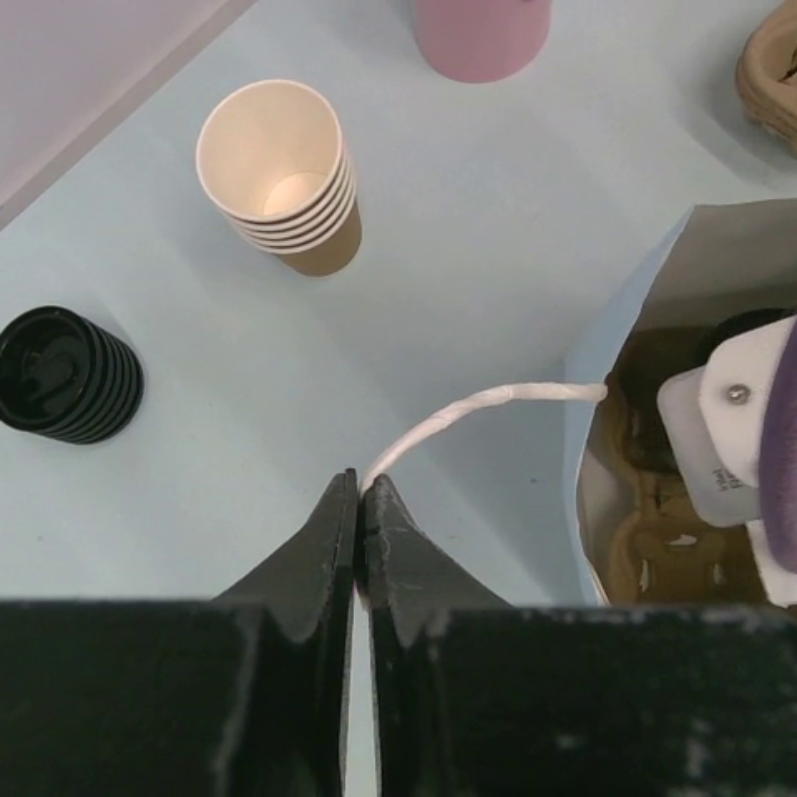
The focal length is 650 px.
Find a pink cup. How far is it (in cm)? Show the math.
Location: (470, 40)
Edge pixels: (417, 41), (543, 41)
Span in pixels = 543 - 417 = 126 px
Real span: about 9.6 cm
Depth = focal length * real span / span in pixels = 650 * 9.6 / 126 = 49.5 cm
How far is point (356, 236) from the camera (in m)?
0.467
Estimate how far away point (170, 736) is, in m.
0.030
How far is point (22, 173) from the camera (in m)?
0.566
